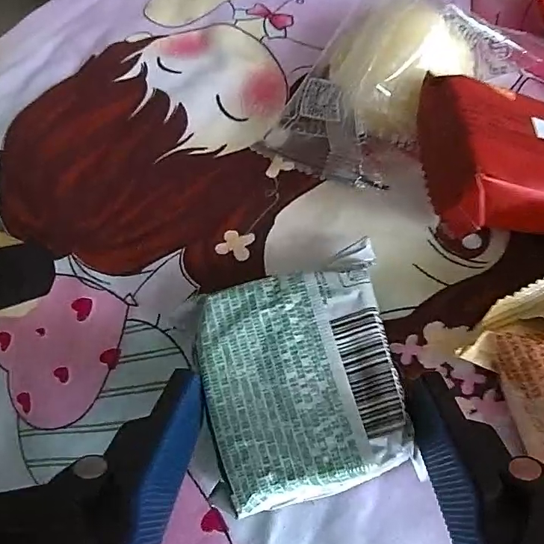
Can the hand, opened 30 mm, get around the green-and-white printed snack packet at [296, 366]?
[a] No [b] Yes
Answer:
[a]
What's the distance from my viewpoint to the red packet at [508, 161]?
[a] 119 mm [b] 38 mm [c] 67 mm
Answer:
[a]
